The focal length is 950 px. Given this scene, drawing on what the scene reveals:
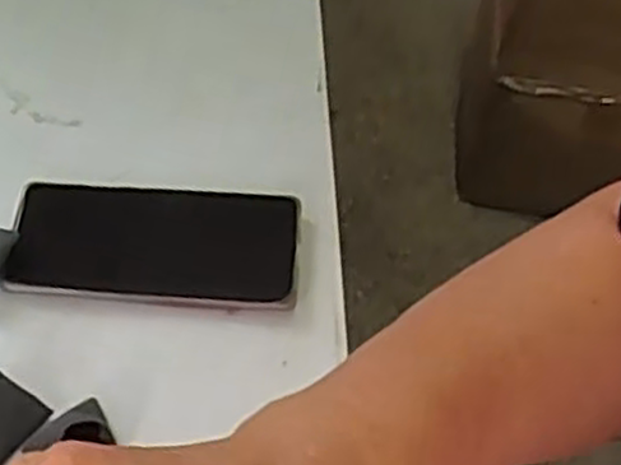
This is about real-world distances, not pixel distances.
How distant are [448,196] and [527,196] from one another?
7.44 inches

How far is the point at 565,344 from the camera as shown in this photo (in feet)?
1.024

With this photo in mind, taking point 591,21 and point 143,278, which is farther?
point 591,21

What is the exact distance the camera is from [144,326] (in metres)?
0.508

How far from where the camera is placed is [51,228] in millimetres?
524

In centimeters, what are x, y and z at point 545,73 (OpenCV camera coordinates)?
(31.8, -21.7, 132.6)

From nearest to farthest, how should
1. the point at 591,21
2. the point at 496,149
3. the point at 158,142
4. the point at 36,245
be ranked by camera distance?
1. the point at 36,245
2. the point at 158,142
3. the point at 591,21
4. the point at 496,149

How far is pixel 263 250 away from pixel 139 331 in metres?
0.082

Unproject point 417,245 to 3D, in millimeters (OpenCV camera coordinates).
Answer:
(170, 20, 1534)

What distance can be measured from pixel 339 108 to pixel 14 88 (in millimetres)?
1081

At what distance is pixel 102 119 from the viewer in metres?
0.594

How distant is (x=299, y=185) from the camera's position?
1.853ft

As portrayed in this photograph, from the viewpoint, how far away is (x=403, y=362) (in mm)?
274

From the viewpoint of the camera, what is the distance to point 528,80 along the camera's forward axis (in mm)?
1343

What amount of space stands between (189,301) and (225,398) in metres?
0.058

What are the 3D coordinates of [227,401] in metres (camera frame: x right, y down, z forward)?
(-0.043, 0.088, 0.489)

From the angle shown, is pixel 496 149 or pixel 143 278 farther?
pixel 496 149

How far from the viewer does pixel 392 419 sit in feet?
0.815

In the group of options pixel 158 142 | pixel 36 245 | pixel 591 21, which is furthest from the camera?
pixel 591 21

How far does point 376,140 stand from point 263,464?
146.8 cm

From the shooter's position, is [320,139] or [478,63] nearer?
[320,139]

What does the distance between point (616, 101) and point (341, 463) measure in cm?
120.0

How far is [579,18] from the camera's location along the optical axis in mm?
1235
